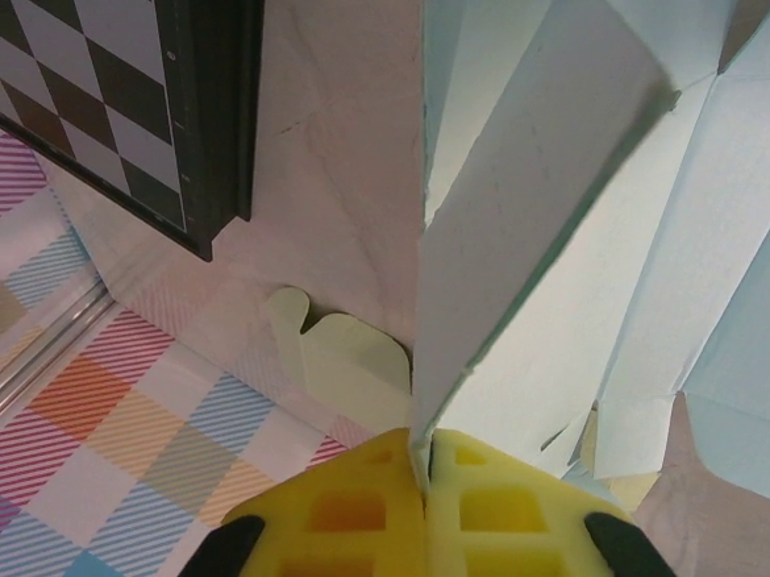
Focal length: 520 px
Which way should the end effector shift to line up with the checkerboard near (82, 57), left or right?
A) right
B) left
B
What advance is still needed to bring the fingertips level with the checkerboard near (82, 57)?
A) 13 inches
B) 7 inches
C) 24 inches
B
